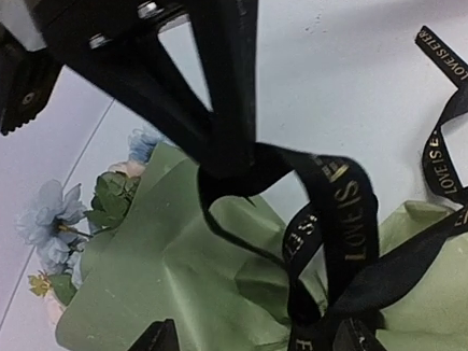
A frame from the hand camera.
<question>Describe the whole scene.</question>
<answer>A dark gripper reaches in from the top left and is at a loop of black ribbon with gold lettering. Below the ribbon is green wrapping paper, with pale blue and pinkish flowers and some leaves showing on the left. Everything rests on a plain, pale surface.</answer>
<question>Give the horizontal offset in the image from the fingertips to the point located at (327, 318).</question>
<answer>Right: 0.030 m</answer>
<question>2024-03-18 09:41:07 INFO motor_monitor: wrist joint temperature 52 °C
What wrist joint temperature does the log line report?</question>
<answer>The log line reports a wrist joint temperature of 52 °C.</answer>
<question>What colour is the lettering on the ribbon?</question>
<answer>The lettering is gold.</answer>
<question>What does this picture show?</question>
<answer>It shows a dark gripper at a black lettered ribbon on what looks like a bouquet wrapped in green paper.</answer>
